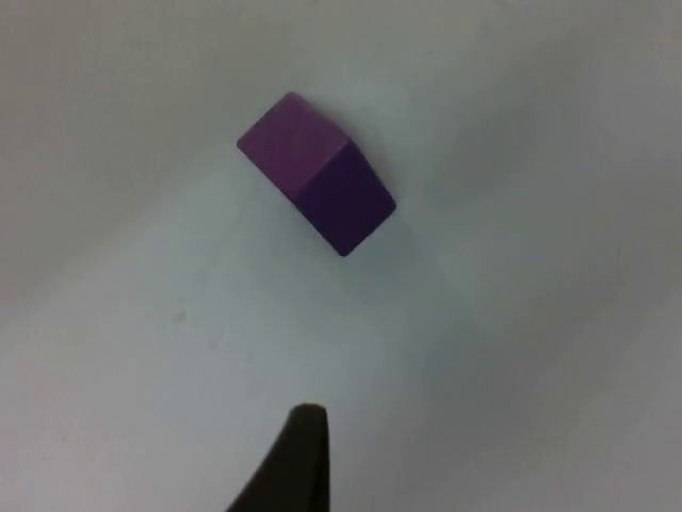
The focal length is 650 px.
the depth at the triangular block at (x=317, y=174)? ~20.5 cm
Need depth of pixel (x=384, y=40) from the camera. ~23.9 cm
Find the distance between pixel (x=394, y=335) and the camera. ~24.4 cm
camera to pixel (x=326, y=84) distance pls ~23.7 cm
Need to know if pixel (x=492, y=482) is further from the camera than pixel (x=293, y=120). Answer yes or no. yes
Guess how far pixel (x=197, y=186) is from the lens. ~23.5 cm
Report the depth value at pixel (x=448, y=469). ~24.9 cm
